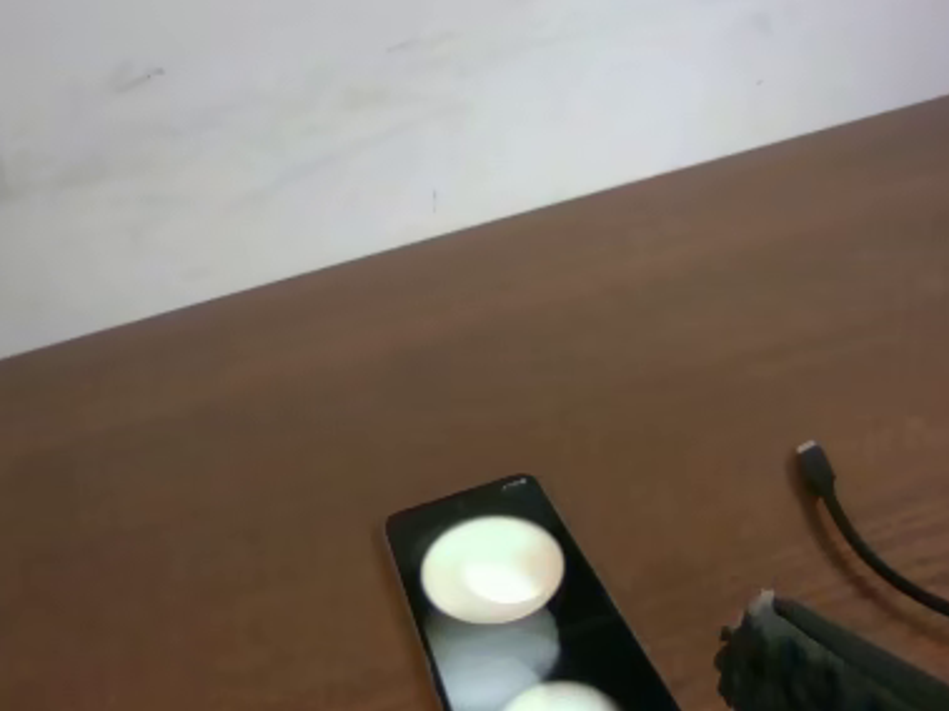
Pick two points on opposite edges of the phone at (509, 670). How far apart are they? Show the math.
Real size ~ 7.1 cm
Endpoints: (438, 694), (630, 630)
Size in pixels = sqrt((630 - 438)**2 + (694 - 630)**2) = 202 px
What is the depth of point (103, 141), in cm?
55.7
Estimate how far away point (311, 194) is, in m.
0.60
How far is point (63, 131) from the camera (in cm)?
55.0
